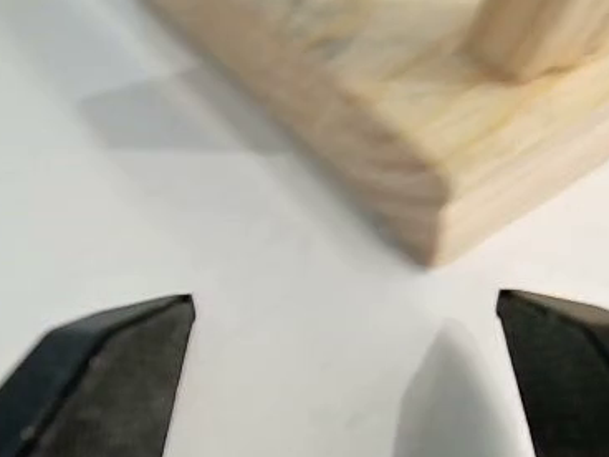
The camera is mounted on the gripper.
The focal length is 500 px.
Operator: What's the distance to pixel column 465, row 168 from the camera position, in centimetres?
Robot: Roughly 10.6 cm.
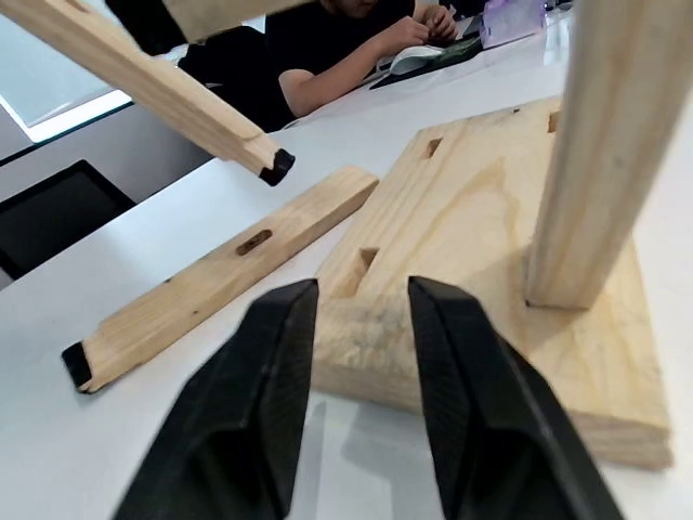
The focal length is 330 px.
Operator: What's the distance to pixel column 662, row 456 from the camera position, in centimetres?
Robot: Roughly 7.8 cm.
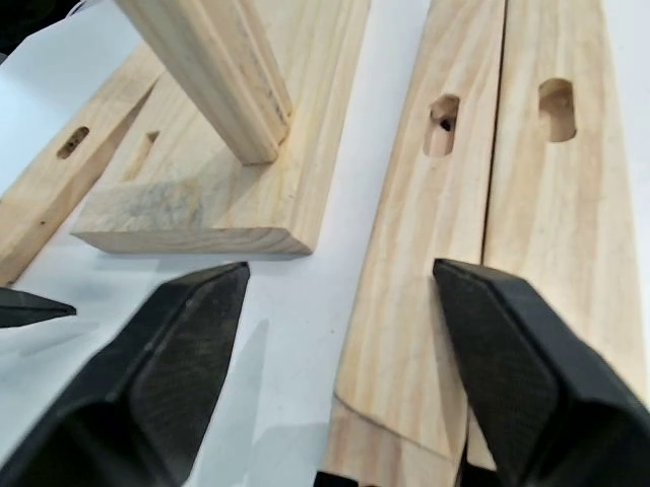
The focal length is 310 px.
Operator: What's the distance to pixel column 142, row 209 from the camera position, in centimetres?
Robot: Roughly 15.2 cm.
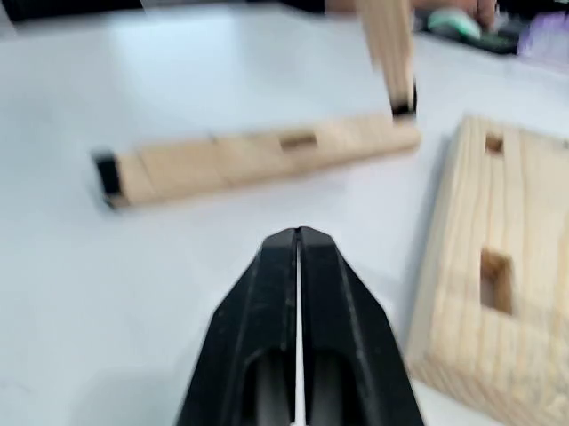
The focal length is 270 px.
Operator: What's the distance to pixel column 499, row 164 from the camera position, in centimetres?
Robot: Roughly 20.1 cm.
